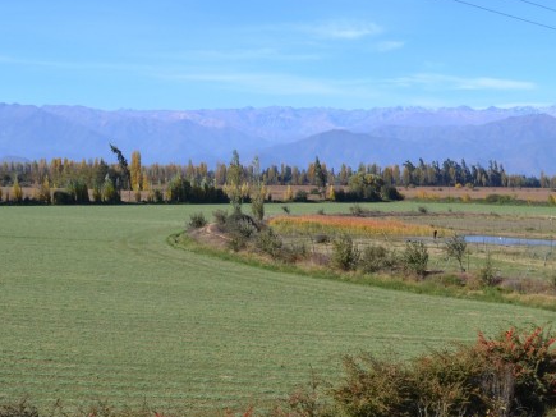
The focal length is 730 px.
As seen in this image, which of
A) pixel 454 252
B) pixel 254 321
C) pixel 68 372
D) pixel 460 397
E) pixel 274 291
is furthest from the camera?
pixel 454 252

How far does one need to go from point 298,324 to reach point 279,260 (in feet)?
58.3

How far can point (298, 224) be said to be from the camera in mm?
72086

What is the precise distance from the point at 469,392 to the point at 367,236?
49.4 m

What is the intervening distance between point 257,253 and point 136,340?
24192 millimetres

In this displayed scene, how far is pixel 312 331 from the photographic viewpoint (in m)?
26.7

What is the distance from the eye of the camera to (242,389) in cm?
1895

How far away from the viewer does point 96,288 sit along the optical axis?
35.1 meters

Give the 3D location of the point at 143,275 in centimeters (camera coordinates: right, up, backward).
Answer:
(-742, -372, -4034)

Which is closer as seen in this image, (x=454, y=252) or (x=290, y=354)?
(x=290, y=354)

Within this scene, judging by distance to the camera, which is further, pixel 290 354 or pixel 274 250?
pixel 274 250

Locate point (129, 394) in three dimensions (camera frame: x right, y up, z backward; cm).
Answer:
(-368, -462, -1816)

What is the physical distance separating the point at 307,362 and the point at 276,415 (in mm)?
7160

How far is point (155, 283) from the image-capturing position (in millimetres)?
37713

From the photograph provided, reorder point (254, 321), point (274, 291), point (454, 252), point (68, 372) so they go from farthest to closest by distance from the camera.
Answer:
point (454, 252) → point (274, 291) → point (254, 321) → point (68, 372)

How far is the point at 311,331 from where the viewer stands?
2667 cm

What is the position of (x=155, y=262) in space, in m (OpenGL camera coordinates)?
(-7.80, -3.46, -46.34)

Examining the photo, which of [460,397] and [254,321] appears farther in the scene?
[254,321]

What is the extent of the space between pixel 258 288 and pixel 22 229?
3620cm

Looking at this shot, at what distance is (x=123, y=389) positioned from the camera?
18.6 m

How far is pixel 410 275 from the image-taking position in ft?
130

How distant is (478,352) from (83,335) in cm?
1325

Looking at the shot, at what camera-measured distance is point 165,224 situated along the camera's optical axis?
75.0 m
